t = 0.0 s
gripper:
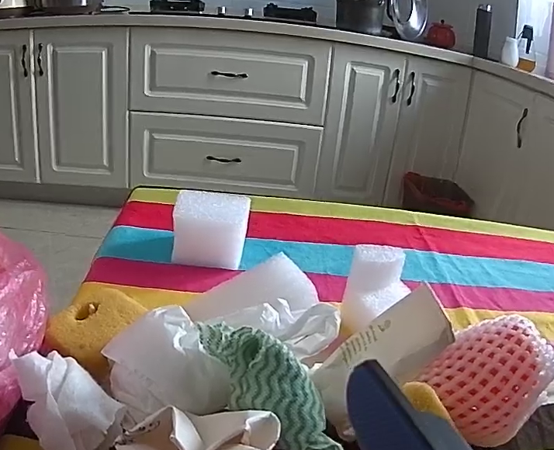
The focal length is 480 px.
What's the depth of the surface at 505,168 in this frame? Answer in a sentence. The photo places the surface at 505,168 at a depth of 5.0 feet.
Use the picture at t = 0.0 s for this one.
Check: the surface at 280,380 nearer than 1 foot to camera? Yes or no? yes
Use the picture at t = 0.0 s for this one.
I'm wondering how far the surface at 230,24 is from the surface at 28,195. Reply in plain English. Straight-line distance, the surface at 28,195 to the surface at 230,24: 3.6 feet.
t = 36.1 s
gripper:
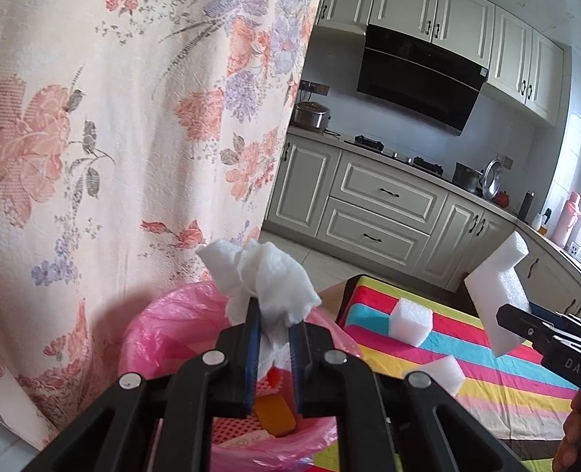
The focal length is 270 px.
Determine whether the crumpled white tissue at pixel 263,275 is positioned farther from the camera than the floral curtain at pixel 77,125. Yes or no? no
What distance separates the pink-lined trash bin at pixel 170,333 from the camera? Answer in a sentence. The pink-lined trash bin at pixel 170,333 sits 1.0 feet from the camera.
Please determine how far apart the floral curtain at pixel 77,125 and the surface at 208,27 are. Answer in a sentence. The distance separating the floral curtain at pixel 77,125 and the surface at 208,27 is roughly 0.6 feet.
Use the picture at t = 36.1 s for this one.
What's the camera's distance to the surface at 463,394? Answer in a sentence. Along the camera's viewing axis, the surface at 463,394 is 1.1 feet out.
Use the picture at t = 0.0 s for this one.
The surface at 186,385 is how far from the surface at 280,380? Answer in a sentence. The distance separating the surface at 280,380 and the surface at 186,385 is roughly 0.2 feet.
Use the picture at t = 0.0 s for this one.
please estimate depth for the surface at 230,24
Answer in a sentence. The distance from the camera to the surface at 230,24 is 5.2 feet.
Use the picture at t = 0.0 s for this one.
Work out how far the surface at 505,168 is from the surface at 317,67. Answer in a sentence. The Euclidean distance from the surface at 505,168 to the surface at 317,67 measures 2.5 feet.
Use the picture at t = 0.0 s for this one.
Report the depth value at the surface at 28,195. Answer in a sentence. The surface at 28,195 has a depth from the camera of 6.0 feet.
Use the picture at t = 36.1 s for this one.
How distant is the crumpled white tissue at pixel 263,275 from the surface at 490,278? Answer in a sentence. The surface at 490,278 and the crumpled white tissue at pixel 263,275 are 0.6 feet apart.
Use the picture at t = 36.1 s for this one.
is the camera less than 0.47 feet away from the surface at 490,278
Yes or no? no
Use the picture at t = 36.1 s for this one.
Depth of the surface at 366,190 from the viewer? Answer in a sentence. Looking through the camera, the surface at 366,190 is about 5.6 feet away.
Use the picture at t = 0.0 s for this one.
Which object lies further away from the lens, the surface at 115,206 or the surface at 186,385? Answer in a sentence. For the surface at 115,206 versus the surface at 186,385, the deeper object is the surface at 115,206.
